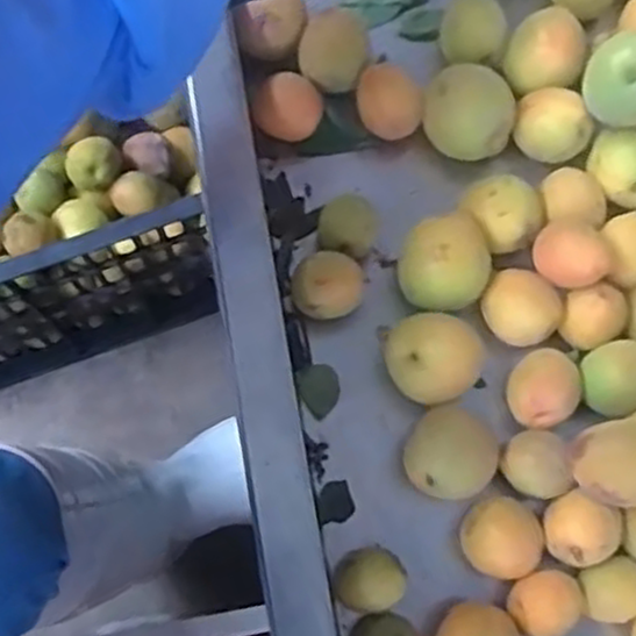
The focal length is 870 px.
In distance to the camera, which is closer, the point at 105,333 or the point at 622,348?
the point at 622,348

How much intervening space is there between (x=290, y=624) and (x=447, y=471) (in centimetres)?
10.1

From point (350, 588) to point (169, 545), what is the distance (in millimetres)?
327

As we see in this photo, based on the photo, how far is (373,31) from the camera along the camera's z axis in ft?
1.643

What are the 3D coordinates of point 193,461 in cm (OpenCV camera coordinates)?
(-10.6, 12.1, 72.9)

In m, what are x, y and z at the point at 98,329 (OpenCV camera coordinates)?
(-0.215, 0.011, 0.843)

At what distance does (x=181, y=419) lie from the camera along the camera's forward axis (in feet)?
2.817

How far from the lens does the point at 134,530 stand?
0.597 metres

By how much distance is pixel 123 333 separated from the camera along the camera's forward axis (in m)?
0.847

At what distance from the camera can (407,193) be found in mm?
480

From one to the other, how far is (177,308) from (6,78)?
1.936 ft

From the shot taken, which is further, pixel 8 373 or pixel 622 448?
pixel 8 373

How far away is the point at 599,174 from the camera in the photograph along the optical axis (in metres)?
0.452

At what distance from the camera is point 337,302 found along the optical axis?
1.394 ft

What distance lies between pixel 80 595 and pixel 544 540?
0.290 meters

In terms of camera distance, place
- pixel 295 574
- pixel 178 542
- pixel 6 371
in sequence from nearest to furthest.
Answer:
1. pixel 295 574
2. pixel 178 542
3. pixel 6 371

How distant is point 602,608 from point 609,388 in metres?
0.103

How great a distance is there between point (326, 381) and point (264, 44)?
17.8cm

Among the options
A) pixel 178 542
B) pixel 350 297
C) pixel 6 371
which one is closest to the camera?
pixel 350 297

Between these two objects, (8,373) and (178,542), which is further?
(8,373)

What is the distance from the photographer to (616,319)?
429 millimetres

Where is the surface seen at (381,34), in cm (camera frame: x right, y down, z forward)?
(3.5, -15.6, 50.1)

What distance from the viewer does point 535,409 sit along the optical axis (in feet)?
1.377
